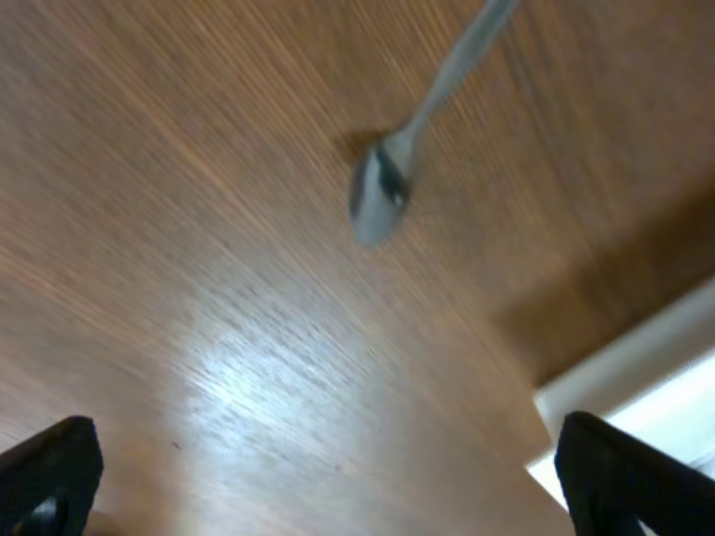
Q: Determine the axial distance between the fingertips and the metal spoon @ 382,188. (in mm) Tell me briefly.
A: 96 mm.
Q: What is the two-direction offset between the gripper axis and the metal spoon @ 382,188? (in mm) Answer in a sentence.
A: Move the gripper 18 mm to the right and 22 mm up.
